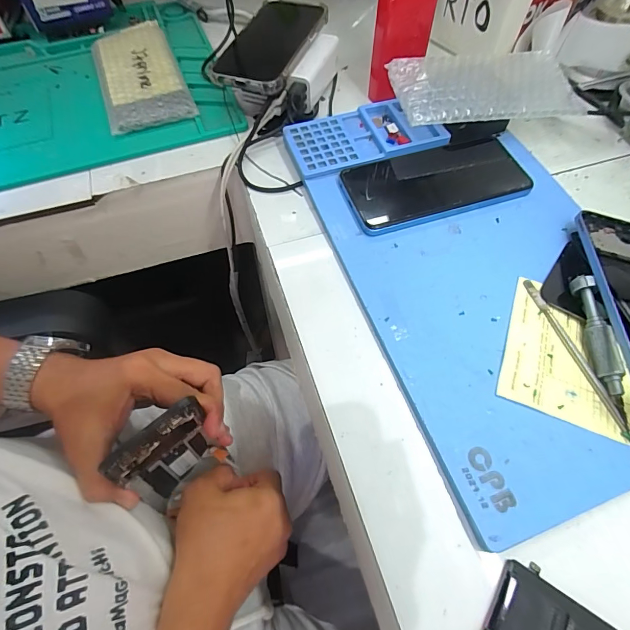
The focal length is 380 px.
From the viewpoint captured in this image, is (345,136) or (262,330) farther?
(262,330)

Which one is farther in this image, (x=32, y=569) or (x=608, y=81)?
(x=608, y=81)

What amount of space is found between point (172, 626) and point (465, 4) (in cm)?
64.1

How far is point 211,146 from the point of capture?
394 millimetres

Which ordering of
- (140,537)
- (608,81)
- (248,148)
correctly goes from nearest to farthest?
(140,537), (248,148), (608,81)

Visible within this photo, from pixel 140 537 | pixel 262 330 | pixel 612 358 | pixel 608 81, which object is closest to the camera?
pixel 612 358

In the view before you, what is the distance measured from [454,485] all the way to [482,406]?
0.181 feet

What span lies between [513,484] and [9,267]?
0.488 metres

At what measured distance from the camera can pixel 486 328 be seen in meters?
0.284

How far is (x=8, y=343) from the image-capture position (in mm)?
324

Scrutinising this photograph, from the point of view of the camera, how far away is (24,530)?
0.774ft

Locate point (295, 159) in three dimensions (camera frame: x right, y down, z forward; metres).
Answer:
(-0.019, -0.147, 0.362)

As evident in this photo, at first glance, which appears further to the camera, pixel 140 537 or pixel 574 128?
pixel 574 128

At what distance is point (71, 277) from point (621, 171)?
59.2cm

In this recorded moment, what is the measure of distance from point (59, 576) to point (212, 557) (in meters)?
0.096

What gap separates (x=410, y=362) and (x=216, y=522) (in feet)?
0.630

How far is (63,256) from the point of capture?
40.6 cm

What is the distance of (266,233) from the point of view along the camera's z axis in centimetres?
33.6

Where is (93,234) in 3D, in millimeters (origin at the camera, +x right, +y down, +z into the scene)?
(-227, -82, 394)

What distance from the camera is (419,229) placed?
33.0cm

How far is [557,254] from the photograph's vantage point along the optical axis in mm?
320

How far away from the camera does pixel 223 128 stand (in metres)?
0.400

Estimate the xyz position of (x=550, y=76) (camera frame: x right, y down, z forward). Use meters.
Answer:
(0.235, -0.238, 0.385)
